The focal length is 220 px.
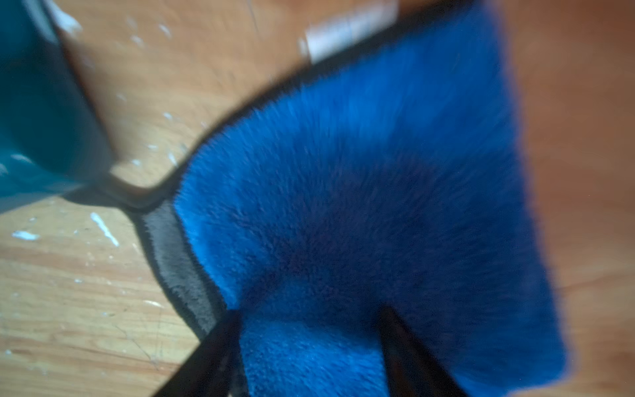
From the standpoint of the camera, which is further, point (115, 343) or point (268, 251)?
point (115, 343)

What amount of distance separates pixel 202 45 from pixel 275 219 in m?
0.071

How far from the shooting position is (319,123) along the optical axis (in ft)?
0.290

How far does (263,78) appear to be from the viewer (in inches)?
3.54

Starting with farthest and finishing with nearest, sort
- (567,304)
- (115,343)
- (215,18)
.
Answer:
(115,343) → (567,304) → (215,18)

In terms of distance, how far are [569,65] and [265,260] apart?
14.0 cm

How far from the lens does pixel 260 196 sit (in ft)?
0.311

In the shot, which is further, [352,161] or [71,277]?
[71,277]

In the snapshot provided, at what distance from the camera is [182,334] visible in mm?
127

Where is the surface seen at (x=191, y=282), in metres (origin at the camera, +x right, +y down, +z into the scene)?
(-0.062, 0.041, 0.114)

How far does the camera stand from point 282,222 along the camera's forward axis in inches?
3.78

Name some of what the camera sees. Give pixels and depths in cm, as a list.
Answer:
- cloth (343, 205): 9.5 cm

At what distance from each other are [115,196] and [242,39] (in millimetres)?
90

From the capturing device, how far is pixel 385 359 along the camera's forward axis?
0.086 metres

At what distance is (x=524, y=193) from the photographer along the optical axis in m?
0.096

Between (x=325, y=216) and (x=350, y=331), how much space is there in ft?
0.161

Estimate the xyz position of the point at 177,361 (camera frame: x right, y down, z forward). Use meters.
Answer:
(-0.081, 0.092, 0.133)

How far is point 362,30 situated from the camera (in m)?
0.083
